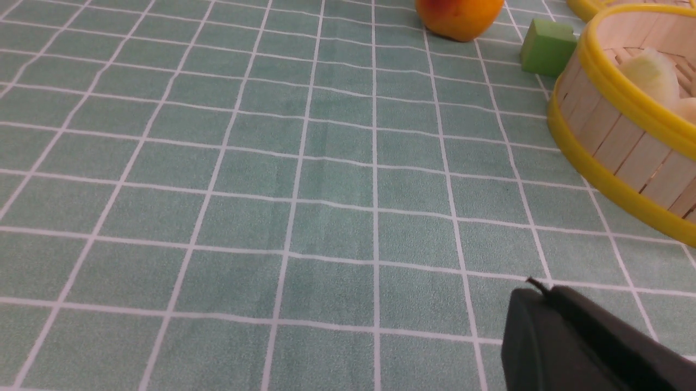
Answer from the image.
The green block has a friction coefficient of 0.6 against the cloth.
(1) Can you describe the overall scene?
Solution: A table is covered with a green cloth marked by a grid of white lines, and most of it is empty. A few objects sit towards the top and right edges, partly cut off by the frame. A dark gripper reaches in from the bottom right corner.
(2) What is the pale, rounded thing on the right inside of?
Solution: It is inside a round wooden container with yellow bands.
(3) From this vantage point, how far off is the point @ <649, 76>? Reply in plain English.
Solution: In camera coordinates, the point @ <649, 76> has a depth of 36.7 cm.
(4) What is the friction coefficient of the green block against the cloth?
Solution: The green block's friction coefficient against the cloth is 0.6.
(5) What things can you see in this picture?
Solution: I can see a green checked cloth, a round yellow-banded container with something pale in it, a green block, a shiny orange rounded object, part of another yellow item and a dark gripper.
